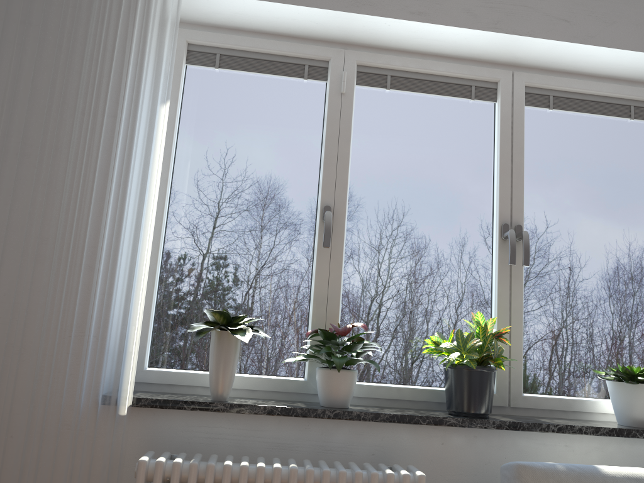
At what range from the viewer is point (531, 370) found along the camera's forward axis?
7.53 feet

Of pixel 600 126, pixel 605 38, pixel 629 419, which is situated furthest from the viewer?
pixel 600 126

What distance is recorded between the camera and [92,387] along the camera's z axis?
1776mm

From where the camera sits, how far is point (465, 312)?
7.56 feet

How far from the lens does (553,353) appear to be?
2316 millimetres

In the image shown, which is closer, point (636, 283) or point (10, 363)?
point (10, 363)

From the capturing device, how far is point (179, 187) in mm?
2259

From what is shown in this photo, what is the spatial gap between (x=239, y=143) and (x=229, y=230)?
0.37 m

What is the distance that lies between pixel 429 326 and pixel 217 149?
1.13 m

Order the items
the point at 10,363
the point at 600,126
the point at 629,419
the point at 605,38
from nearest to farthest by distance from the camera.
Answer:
the point at 10,363 < the point at 629,419 < the point at 605,38 < the point at 600,126

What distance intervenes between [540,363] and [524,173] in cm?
82

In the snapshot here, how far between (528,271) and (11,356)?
1969mm

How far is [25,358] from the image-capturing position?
1.76 metres

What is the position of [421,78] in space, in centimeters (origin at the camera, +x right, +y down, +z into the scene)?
(44, -76, 244)

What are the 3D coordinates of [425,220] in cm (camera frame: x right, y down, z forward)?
(44, -13, 235)

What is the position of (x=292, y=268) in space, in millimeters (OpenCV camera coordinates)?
(-118, 69, 2254)

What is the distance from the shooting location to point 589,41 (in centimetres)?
230

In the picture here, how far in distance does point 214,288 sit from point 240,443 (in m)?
0.62

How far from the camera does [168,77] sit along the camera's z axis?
1976 millimetres

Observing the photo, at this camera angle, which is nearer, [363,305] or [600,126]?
[363,305]

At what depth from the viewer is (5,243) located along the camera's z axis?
1815 millimetres

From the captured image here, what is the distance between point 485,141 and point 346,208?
0.71 m

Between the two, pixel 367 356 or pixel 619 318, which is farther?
pixel 619 318
